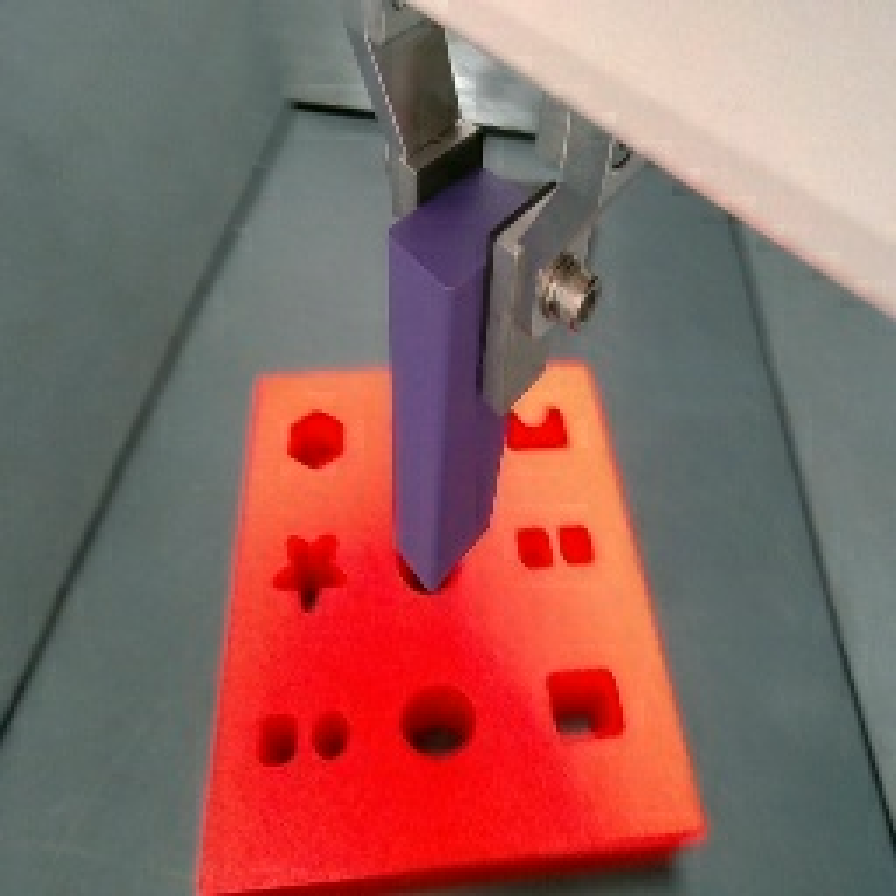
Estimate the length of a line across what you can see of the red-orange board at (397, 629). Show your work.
Actual size ≈ 22.6 cm
Edges: (227, 635), (651, 621)
Size in the image = √((651 − 227)² + (635 − 621)²) = 424 px
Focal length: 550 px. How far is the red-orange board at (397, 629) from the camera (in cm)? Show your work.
Distance from the camera = focal length × actual size / size in the image = 550 × 22.6 / 424 = 29.3 cm
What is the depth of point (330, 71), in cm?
61.9
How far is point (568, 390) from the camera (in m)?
0.377
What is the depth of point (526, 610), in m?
0.299
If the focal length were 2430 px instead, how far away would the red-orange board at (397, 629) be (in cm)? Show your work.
Distance from the camera = focal length × actual size / size in the image = 2430 × 22.6 / 424 = 129.5 cm
